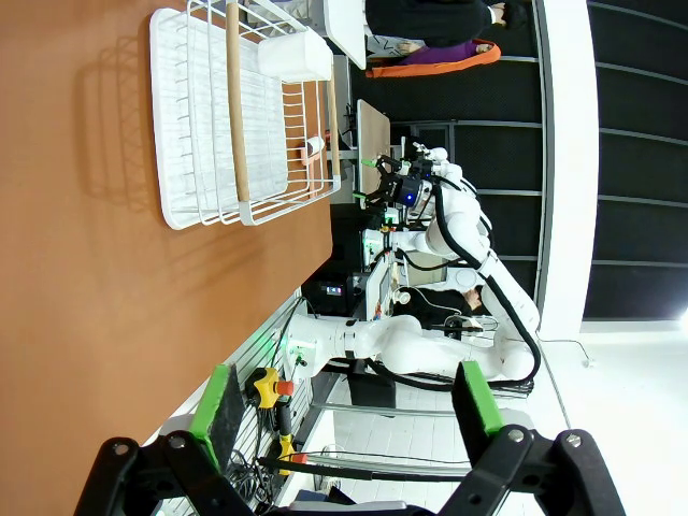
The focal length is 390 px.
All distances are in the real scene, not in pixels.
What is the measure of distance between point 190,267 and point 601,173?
11.034ft

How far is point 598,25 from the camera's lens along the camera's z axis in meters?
2.330

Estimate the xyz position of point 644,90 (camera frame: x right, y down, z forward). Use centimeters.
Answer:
(261.0, -150.1, 240.9)

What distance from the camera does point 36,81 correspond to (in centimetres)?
26.1

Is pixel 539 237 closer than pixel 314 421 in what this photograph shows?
No

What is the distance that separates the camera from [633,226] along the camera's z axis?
281.6 cm

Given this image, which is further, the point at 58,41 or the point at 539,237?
the point at 539,237

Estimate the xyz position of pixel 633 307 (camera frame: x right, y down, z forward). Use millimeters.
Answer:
(2830, 432, 3048)

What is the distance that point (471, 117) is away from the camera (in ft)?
9.636

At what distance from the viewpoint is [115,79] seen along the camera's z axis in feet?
1.212

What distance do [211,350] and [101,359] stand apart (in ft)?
0.750

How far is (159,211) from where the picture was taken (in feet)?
1.552

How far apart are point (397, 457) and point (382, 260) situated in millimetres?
1245

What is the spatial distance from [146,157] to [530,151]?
3179 mm

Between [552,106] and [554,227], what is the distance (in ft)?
3.298

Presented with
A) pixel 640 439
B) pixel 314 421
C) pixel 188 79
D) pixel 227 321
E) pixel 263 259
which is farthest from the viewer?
pixel 640 439

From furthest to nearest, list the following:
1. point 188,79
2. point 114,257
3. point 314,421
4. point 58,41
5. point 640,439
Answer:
1. point 640,439
2. point 314,421
3. point 188,79
4. point 114,257
5. point 58,41

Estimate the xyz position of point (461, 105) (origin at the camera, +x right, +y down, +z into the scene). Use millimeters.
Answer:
(964, -1291, 2914)

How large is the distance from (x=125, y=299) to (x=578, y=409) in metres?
3.063

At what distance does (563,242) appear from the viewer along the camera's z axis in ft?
9.749

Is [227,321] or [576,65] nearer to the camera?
[227,321]

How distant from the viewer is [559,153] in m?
2.749

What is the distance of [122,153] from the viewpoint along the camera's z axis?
397 mm
